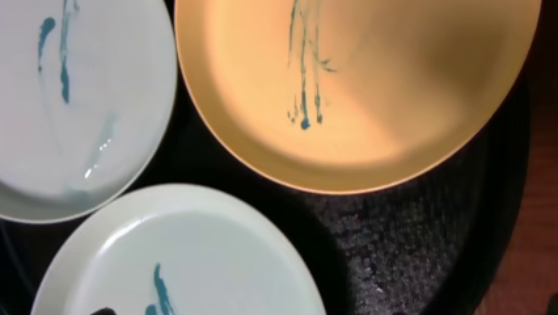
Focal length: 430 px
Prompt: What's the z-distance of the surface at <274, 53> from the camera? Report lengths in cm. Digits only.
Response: 23.6

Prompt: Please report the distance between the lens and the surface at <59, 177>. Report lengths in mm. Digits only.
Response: 280

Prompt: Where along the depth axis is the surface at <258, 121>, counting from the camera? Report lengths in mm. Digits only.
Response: 240

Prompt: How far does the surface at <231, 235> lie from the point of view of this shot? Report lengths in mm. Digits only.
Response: 240

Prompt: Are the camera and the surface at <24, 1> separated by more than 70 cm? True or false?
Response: False

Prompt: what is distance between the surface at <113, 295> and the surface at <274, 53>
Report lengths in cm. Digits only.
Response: 17.3

